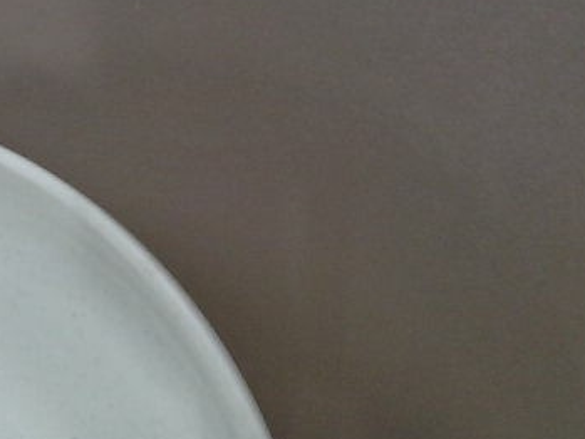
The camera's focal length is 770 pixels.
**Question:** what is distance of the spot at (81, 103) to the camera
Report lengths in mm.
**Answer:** 186 mm

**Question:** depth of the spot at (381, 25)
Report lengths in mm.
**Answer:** 169 mm

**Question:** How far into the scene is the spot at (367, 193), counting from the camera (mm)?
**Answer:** 172 mm

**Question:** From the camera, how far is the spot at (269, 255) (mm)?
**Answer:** 179 mm

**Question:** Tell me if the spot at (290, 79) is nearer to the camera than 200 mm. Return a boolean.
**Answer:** true

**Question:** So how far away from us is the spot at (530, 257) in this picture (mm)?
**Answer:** 166 mm

